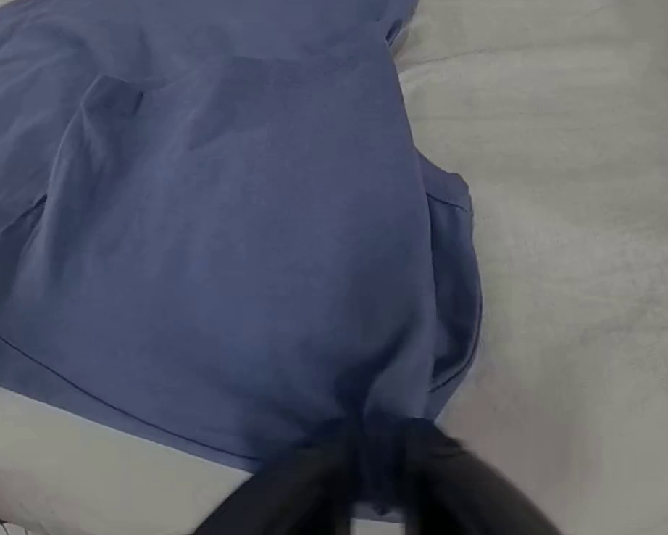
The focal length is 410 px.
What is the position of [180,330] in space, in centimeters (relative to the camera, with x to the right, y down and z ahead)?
(-5.9, 2.4, 15.2)

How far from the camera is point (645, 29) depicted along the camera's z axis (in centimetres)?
24.2

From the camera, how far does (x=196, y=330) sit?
151 millimetres

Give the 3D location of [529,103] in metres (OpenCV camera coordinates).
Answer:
(0.107, -0.091, 0.199)

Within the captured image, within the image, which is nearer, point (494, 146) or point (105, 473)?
point (105, 473)

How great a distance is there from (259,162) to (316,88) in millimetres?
54

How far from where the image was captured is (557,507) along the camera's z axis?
0.11 m

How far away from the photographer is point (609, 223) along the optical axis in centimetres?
15.5

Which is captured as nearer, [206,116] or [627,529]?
[627,529]

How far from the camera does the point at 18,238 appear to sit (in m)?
0.19

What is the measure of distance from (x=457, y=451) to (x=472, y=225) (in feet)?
0.33

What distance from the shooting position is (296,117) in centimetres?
18.8

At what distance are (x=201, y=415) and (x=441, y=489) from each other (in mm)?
101

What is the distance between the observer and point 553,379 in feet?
0.42

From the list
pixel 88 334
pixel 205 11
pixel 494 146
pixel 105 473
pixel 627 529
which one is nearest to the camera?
pixel 627 529

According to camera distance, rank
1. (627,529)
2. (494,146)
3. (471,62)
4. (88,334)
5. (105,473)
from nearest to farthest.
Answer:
(627,529) → (105,473) → (88,334) → (494,146) → (471,62)

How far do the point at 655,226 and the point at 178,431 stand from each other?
22.2 cm

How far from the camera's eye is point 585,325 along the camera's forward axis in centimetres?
13.5

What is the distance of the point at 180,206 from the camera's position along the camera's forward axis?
176 mm

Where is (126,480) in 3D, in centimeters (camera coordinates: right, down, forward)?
(-8.2, 8.2, 13.5)

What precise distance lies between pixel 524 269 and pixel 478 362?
43 mm

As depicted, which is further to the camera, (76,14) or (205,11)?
(76,14)

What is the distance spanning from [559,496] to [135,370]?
0.530 ft
